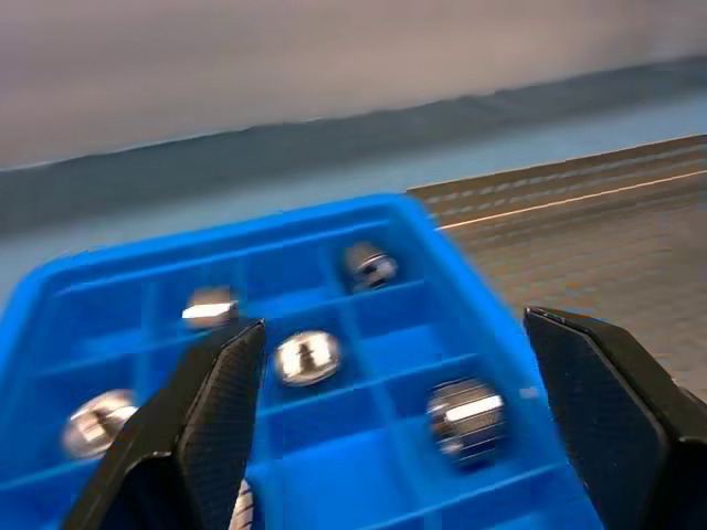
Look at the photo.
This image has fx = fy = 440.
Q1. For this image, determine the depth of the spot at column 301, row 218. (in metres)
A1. around 0.262 metres

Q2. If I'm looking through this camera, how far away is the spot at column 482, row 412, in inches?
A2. around 7.5 inches

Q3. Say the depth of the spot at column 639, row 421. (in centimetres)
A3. around 6.5 centimetres

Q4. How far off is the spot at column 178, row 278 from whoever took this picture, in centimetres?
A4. around 24.9 centimetres

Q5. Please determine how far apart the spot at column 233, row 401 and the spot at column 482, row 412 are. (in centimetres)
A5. around 14.2 centimetres

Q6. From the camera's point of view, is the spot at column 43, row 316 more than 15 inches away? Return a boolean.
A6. false

